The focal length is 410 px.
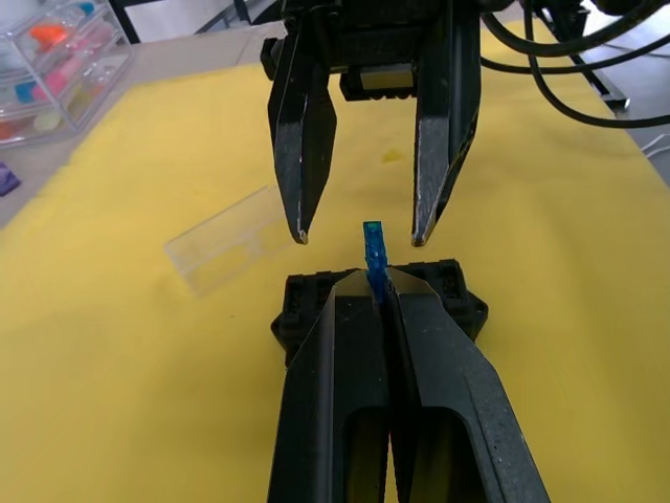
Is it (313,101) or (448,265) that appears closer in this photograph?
(313,101)

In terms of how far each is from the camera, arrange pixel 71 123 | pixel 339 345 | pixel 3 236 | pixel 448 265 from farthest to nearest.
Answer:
pixel 71 123 → pixel 3 236 → pixel 448 265 → pixel 339 345

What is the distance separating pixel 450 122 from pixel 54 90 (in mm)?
518

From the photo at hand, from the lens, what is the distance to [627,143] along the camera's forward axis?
0.893ft

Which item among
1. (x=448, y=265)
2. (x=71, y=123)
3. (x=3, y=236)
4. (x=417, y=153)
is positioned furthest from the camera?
(x=71, y=123)

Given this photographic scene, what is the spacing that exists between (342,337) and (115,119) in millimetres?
501

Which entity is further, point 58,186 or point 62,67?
point 62,67

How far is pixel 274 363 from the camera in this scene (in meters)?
0.205

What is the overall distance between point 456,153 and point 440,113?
13 millimetres

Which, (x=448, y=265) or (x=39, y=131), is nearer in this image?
(x=448, y=265)

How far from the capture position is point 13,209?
0.385 m

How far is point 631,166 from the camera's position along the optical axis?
0.257 meters

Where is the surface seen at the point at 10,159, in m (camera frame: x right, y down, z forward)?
(-0.370, -0.100, 0.463)

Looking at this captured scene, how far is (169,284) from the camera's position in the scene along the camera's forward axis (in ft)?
0.839

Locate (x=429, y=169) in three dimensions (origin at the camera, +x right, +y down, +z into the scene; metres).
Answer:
(0.025, -0.021, 0.111)

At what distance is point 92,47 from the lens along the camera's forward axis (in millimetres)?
556

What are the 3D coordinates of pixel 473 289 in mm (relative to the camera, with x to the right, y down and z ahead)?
(71, 21, 211)

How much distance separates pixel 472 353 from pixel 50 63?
581 mm

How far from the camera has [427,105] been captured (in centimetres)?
11.8

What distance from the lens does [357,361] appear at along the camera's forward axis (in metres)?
0.063

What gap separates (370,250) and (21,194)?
44.9 cm

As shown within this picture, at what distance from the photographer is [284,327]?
182 mm

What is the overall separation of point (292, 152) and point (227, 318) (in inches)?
5.20
